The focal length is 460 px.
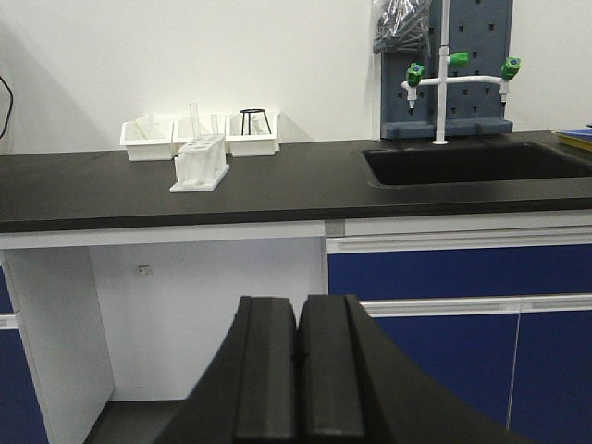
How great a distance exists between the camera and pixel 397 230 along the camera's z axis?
0.896 meters

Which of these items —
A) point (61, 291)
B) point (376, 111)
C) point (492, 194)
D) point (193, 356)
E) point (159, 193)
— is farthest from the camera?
point (376, 111)

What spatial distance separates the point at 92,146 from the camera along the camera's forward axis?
5.302ft

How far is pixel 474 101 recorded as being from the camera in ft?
4.946

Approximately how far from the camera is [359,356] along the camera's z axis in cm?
8.9

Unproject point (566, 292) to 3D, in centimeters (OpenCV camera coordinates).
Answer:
(54.6, 17.2, 93.4)

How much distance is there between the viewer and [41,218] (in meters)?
0.894

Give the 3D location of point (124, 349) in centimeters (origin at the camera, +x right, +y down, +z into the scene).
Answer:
(-52.7, 43.6, 142.1)

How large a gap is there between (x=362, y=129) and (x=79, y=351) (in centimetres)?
109.4

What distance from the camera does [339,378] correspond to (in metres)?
0.086

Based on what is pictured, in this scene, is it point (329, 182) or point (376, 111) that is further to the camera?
point (376, 111)

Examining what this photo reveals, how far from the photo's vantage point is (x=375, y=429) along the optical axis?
7.1 cm

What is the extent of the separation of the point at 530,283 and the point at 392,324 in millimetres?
285

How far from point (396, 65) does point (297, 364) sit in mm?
1499

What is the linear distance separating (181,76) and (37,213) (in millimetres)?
765

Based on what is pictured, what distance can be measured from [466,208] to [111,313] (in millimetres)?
1063

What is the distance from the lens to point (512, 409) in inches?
39.88

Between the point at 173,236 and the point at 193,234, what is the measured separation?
41 millimetres

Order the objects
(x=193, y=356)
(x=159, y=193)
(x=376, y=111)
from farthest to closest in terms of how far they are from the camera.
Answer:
(x=376, y=111)
(x=193, y=356)
(x=159, y=193)

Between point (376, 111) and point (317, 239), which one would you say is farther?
point (376, 111)

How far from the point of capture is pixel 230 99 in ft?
5.091

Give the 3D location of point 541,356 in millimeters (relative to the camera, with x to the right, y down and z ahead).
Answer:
(516, 313, 972)

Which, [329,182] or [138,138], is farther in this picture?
[138,138]
